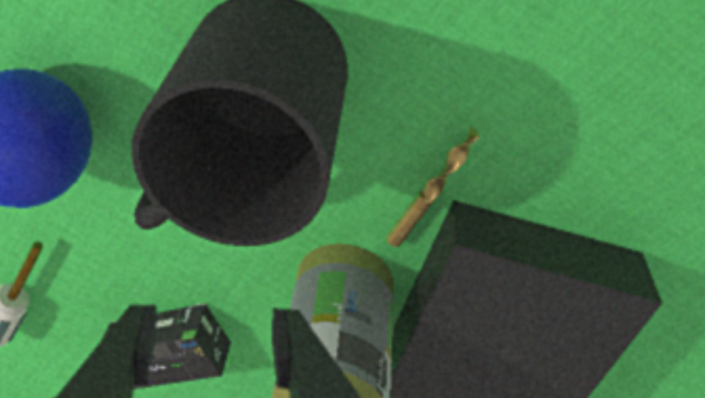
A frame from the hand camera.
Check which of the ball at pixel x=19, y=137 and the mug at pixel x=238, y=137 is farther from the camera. the mug
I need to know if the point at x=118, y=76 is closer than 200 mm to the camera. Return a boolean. false
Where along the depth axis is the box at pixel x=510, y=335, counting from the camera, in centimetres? 35.6 cm
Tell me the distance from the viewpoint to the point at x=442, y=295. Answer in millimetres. 344 mm
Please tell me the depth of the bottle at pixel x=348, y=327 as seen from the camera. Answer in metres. 0.332 m
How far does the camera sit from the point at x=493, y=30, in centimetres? 29.7 cm
